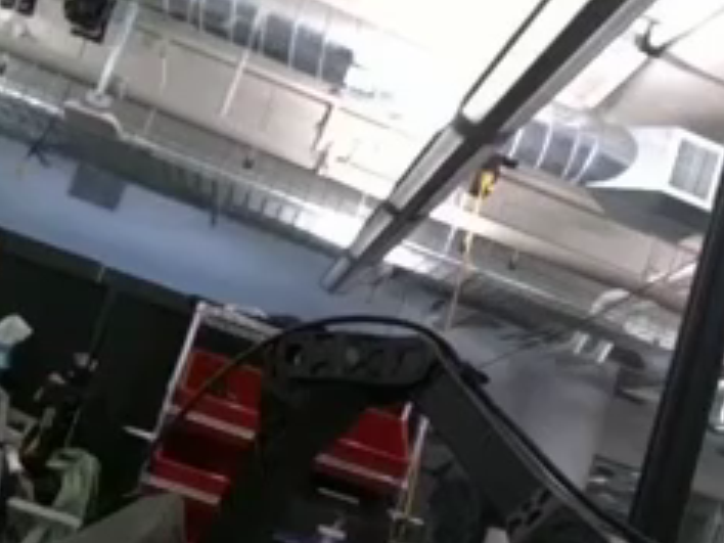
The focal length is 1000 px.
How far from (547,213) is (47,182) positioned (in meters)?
2.398

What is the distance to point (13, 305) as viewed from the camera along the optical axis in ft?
13.886

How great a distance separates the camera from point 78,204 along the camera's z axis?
4.953 meters

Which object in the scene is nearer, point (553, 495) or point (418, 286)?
point (553, 495)

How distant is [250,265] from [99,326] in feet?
3.239

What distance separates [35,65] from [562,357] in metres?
2.841

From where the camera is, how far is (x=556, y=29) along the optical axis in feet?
9.337

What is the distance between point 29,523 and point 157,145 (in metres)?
1.935

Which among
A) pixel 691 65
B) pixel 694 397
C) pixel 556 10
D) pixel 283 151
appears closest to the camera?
pixel 694 397

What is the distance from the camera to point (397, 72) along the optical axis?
144.32 inches

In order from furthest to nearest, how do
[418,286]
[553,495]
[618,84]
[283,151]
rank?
[418,286] > [283,151] > [618,84] > [553,495]

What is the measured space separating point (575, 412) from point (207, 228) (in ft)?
6.780

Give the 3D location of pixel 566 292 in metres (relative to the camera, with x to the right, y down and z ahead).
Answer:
(1.019, 0.110, 4.909)

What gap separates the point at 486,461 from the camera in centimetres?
63.0

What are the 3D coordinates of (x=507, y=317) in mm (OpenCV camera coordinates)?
(748, 239, 5047)

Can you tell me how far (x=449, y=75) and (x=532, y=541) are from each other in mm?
3215

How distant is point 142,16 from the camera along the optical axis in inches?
173.90

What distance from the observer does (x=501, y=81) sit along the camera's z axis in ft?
10.715

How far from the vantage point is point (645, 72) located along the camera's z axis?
11.410 ft

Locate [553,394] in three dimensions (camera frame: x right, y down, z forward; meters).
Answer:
(0.983, 0.629, 4.999)

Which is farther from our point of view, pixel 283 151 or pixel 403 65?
pixel 283 151

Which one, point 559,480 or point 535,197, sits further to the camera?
point 535,197

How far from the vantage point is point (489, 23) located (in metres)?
3.498
